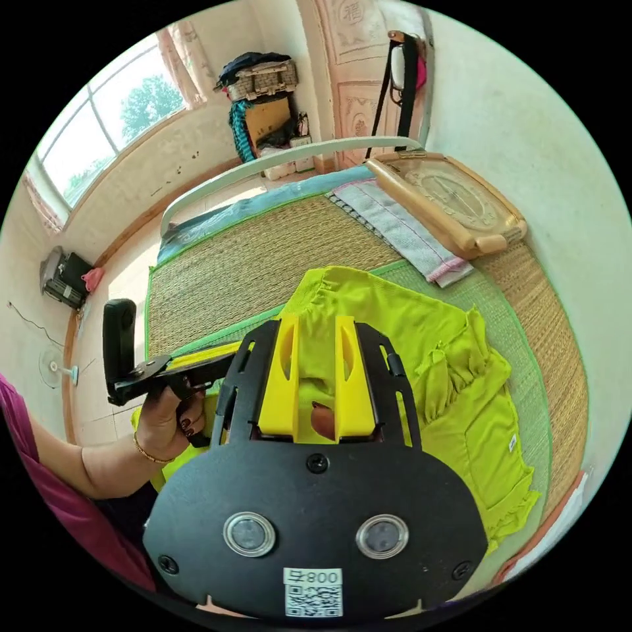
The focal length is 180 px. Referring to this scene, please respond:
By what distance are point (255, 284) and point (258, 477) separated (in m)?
0.311

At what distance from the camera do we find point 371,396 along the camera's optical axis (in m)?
0.070

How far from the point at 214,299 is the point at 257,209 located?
0.821 feet

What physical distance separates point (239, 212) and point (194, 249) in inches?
5.63

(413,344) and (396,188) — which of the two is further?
(396,188)

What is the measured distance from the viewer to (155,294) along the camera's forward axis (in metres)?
0.332

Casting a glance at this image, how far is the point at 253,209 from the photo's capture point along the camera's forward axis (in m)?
0.392

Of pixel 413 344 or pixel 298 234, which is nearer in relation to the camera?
pixel 413 344

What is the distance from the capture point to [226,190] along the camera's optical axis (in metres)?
1.461

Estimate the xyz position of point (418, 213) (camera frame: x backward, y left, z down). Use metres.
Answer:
(-0.299, -0.200, -0.217)

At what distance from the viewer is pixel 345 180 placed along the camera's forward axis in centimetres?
39.9

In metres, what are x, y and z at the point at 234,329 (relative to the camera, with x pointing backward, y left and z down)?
(-0.284, 0.137, 0.012)

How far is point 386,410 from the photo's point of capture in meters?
0.065

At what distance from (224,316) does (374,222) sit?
332mm

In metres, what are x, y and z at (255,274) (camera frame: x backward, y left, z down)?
(-0.321, 0.115, -0.089)

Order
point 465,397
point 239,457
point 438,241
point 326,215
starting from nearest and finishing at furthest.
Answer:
point 239,457 < point 465,397 < point 438,241 < point 326,215

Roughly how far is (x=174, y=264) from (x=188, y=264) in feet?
0.187

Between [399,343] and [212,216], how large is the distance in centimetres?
54.7

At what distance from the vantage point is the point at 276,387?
0.072m

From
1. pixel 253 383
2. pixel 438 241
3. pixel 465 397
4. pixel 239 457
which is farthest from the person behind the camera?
pixel 438 241

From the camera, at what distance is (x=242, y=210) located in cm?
39.5

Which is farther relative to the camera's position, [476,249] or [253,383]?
[476,249]

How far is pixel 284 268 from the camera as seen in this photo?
0.320 m
